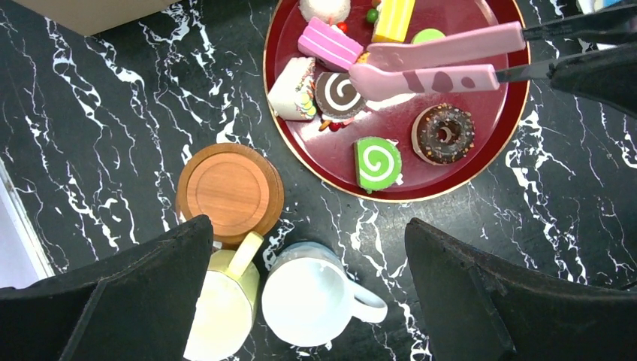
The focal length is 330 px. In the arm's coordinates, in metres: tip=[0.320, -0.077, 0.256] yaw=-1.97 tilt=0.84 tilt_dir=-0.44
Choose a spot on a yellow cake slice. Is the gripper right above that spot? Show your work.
Yellow cake slice: pixel (387, 26)
Where the gripper would land: (300, 191)
Offset right in the picture ≈ 0.094 m
Offset up in the picture ≈ 0.182 m
Picture right, in the arm's axes = (cos(yaw), sin(yaw)) = (cos(-1.97), sin(-1.97)) = (-0.389, -0.921)
Picture up, in the arm's axes = (-sin(yaw), cos(yaw)) = (0.921, -0.389)
Move = offset right * picture right + offset up * picture up = 0.094 * (-0.389, -0.921) + 0.182 * (0.921, -0.389) = (0.131, -0.157) m
New position = tip + move = (0.320, -0.077) + (0.131, -0.157) = (0.451, -0.234) m
Length of the move = sqrt(0.131^2 + (-0.157)^2) = 0.204 m
Lined up (within 0.02 m)? 0.204 >= 0.02, so no
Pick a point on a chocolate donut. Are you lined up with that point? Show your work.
Chocolate donut: pixel (443, 133)
Where the gripper would land: (300, 191)
Offset right in the picture ≈ 0.163 m
Offset up in the picture ≈ 0.067 m
Picture right, in the arm's axes = (cos(yaw), sin(yaw)) = (cos(-1.97), sin(-1.97)) = (-0.389, -0.921)
Picture up, in the arm's axes = (-sin(yaw), cos(yaw)) = (0.921, -0.389)
Move = offset right * picture right + offset up * picture up = 0.163 * (-0.389, -0.921) + 0.067 * (0.921, -0.389) = (-0.002, -0.176) m
New position = tip + move = (0.320, -0.077) + (-0.002, -0.176) = (0.318, -0.253) m
Length of the move = sqrt((-0.002)^2 + (-0.176)^2) = 0.176 m
Lined up (within 0.02 m)? 0.176 >= 0.02, so no
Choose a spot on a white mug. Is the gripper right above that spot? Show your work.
White mug: pixel (312, 300)
Where the gripper would land: (300, 191)
Offset right in the picture ≈ 0.011 m
Offset up in the picture ≈ -0.104 m
Picture right, in the arm's axes = (cos(yaw), sin(yaw)) = (cos(-1.97), sin(-1.97)) = (-0.389, -0.921)
Picture up, in the arm's axes = (-sin(yaw), cos(yaw)) = (0.921, -0.389)
Move = offset right * picture right + offset up * picture up = 0.011 * (-0.389, -0.921) + (-0.104) * (0.921, -0.389) = (-0.100, 0.030) m
New position = tip + move = (0.320, -0.077) + (-0.100, 0.030) = (0.220, -0.047) m
Length of the move = sqrt((-0.100)^2 + 0.030^2) = 0.104 m
Lined up (within 0.02 m)? 0.104 >= 0.02, so no
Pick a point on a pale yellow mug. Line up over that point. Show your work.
Pale yellow mug: pixel (226, 302)
Where the gripper would land: (300, 191)
Offset right in the picture ≈ -0.066 m
Offset up in the picture ≈ -0.091 m
Picture right, in the arm's axes = (cos(yaw), sin(yaw)) = (cos(-1.97), sin(-1.97)) = (-0.389, -0.921)
Picture up, in the arm's axes = (-sin(yaw), cos(yaw)) = (0.921, -0.389)
Move = offset right * picture right + offset up * picture up = -0.066 * (-0.389, -0.921) + (-0.091) * (0.921, -0.389) = (-0.058, 0.096) m
New position = tip + move = (0.320, -0.077) + (-0.058, 0.096) = (0.262, 0.019) m
Length of the move = sqrt((-0.058)^2 + 0.096^2) = 0.112 m
Lined up before the move (within 0.02 m)? 0.112 >= 0.02, so no
